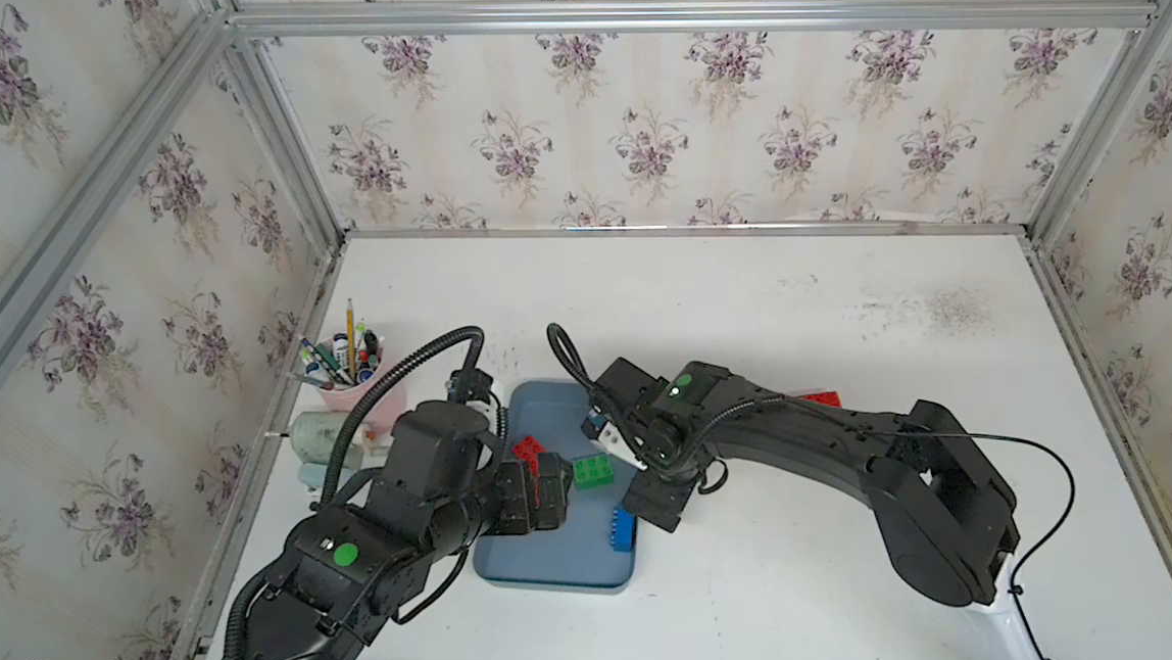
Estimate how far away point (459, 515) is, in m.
0.59
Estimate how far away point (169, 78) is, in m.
0.84
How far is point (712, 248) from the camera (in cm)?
124.8
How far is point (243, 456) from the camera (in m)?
1.02
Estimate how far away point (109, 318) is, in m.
0.79
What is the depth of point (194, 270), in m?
0.93
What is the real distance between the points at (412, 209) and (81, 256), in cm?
57.1
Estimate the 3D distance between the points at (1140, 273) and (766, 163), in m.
0.56
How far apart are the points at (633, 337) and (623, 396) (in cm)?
35.4
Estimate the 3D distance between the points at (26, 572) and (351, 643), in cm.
42.4
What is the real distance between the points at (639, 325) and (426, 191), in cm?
42.7
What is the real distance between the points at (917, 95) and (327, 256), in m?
0.99
